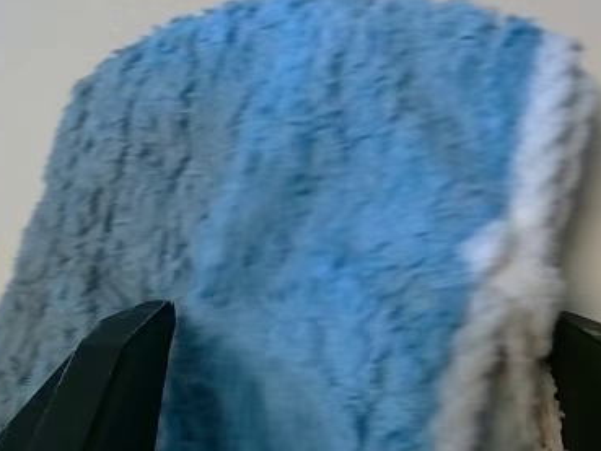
Operator: Give me the range from the camera to point (127, 337). Use inches.
Robot: 3.9 inches
Operator: Is point (144, 427) at less than 8.5 inches from the camera? Yes or no?
Robot: Yes
Operator: camera to point (157, 131) distance pls
Use inches.
Robot: 6.1 inches
Operator: Less than 6.1 inches from the camera: is that where point (295, 300) is? Yes or no?
Robot: Yes
Operator: Which is further into the scene, point (378, 100) or point (528, 0)?
Robot: Point (528, 0)
